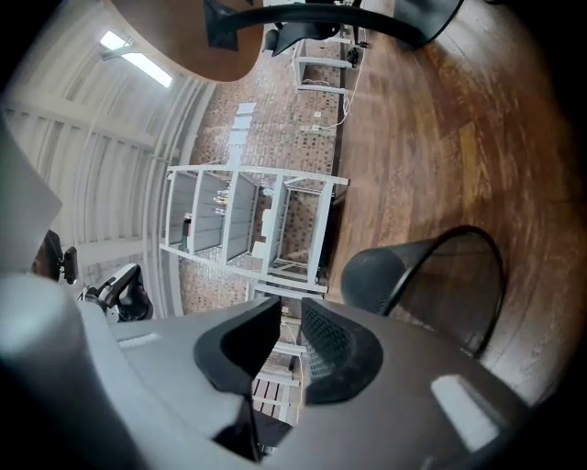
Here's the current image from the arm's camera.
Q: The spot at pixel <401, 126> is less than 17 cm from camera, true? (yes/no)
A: No
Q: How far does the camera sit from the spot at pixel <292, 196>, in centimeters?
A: 161.5 cm
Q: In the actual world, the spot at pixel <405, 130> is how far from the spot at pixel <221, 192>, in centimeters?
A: 139.3 cm
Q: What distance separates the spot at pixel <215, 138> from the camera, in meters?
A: 1.638 m
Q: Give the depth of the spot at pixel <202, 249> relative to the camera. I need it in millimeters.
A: 1397 mm
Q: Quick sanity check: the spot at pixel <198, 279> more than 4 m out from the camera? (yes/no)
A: No
